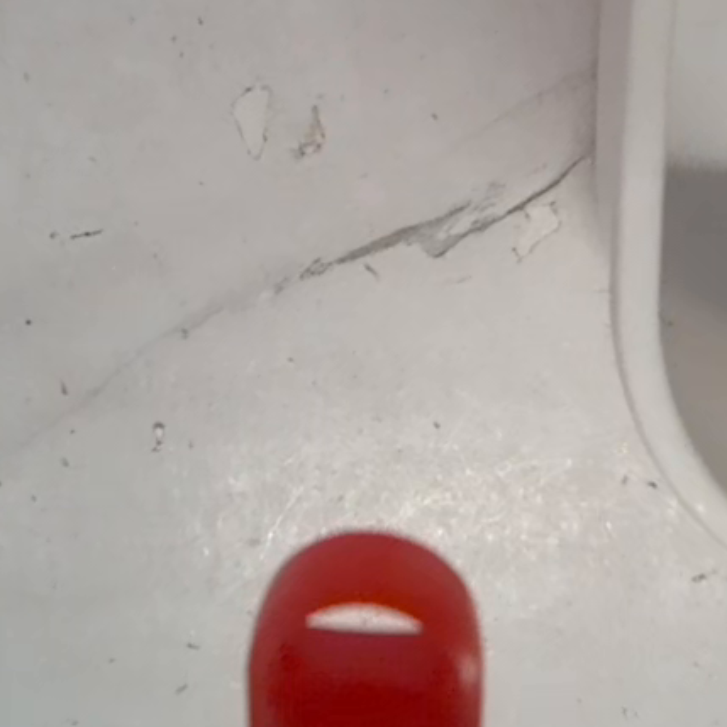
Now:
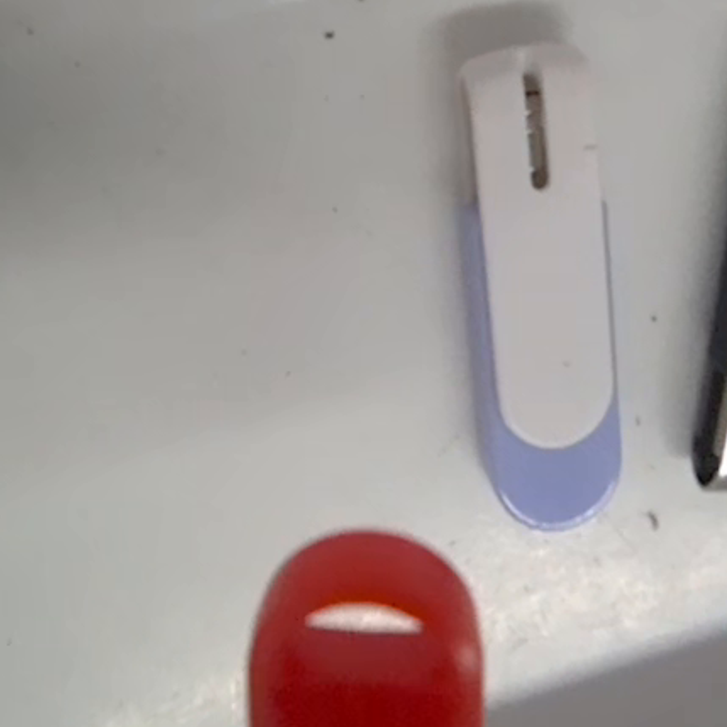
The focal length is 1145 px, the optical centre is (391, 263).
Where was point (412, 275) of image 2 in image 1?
out of view
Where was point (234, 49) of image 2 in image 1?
out of view
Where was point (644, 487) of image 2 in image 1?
out of view
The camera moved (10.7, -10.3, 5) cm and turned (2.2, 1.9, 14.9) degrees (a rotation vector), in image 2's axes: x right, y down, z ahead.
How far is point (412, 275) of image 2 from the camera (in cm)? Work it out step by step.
In image 1: out of view, so can't triangulate
Depth ≈ 15.1 cm
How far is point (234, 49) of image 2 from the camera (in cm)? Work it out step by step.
In image 1: out of view, so can't triangulate
Depth ≈ 14.0 cm
